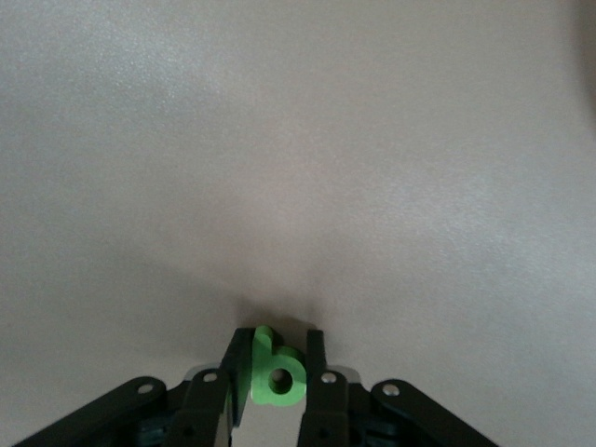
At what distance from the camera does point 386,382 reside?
0.373ft

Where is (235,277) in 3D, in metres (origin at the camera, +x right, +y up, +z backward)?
(-0.028, -0.021, -0.153)

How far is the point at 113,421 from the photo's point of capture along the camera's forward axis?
9.5 centimetres

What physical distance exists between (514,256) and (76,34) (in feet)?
0.65

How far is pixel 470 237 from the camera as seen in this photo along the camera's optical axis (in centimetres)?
15.4

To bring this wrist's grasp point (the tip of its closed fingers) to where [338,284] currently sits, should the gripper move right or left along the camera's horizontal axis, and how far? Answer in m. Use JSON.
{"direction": "right", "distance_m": 0.026}

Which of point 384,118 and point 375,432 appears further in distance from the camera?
point 384,118

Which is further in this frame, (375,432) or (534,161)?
(534,161)

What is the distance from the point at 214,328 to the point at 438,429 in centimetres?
9.7

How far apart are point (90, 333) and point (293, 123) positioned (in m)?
0.12

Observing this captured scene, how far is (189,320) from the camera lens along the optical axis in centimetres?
15.5

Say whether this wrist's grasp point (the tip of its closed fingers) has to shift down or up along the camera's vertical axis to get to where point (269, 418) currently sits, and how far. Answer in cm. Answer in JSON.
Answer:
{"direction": "down", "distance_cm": 2.4}

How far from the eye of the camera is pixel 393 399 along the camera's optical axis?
0.345ft

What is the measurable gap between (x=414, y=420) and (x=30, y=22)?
190 mm

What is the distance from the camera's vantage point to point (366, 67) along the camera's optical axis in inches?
5.61

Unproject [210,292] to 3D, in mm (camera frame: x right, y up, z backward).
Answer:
(-38, -28, -154)

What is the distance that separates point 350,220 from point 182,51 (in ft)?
0.31

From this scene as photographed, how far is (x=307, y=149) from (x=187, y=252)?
66 mm

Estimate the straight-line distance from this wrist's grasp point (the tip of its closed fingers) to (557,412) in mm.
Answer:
132

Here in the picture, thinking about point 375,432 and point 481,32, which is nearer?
point 375,432

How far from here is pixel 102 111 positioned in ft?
0.46

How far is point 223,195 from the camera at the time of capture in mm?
148

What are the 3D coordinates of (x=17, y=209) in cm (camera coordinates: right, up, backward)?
(-11.6, 0.7, -14.6)

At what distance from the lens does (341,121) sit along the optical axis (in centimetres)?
14.5

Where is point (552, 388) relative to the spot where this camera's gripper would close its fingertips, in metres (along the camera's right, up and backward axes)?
(0.127, -0.012, -0.001)
